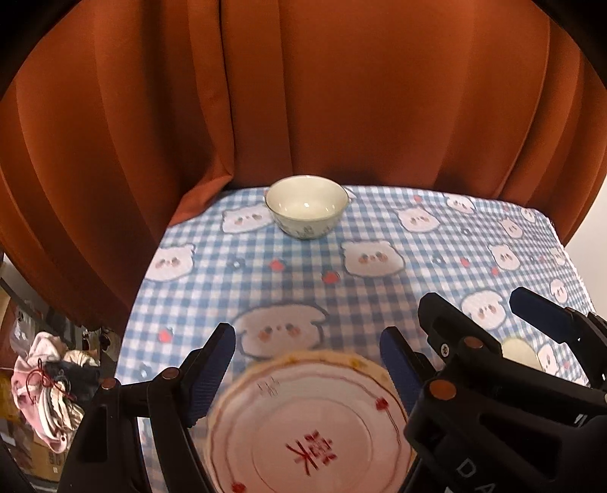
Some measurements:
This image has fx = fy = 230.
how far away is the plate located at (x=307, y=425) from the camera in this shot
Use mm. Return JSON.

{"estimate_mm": 185}

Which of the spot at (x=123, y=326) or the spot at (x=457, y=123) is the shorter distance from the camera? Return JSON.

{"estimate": "spot at (x=457, y=123)"}

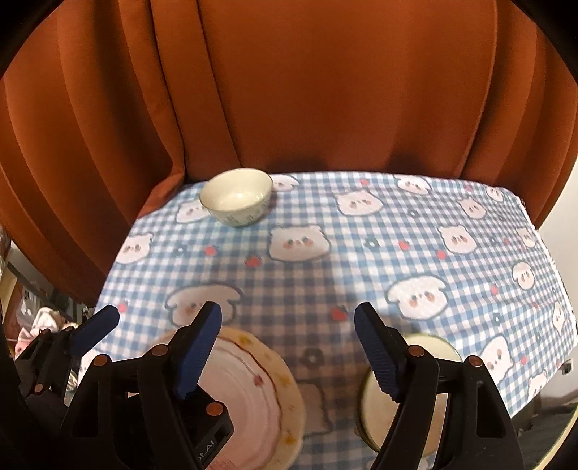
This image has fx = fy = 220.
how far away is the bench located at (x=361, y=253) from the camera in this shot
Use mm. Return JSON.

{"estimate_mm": 352}

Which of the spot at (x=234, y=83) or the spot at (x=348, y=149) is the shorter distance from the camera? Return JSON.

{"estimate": "spot at (x=234, y=83)"}

